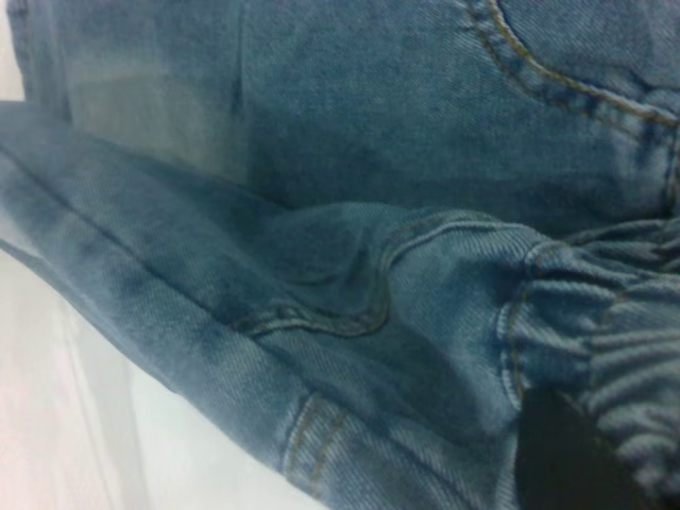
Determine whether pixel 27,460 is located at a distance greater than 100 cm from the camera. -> No.
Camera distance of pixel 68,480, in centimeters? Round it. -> 56 cm or so.
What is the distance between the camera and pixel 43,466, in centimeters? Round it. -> Roughly 59 cm from the viewpoint.
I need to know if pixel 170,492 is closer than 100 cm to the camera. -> Yes.
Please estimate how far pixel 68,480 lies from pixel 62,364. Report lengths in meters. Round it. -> About 0.12 m apart.
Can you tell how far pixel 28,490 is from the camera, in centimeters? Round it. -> Depth: 64 cm.
